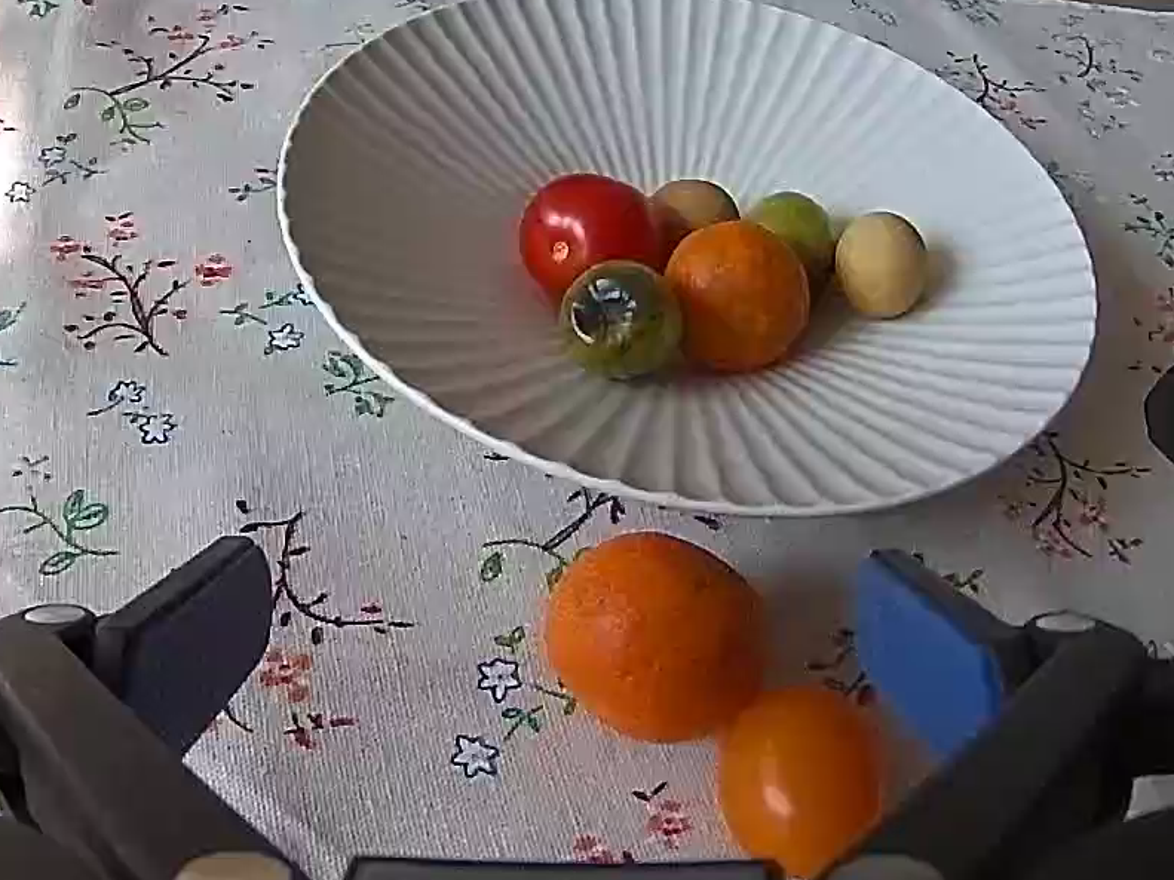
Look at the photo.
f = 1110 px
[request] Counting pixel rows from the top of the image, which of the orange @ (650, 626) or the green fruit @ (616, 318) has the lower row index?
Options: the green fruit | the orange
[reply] the green fruit
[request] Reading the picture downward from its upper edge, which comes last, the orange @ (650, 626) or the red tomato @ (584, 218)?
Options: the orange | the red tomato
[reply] the orange
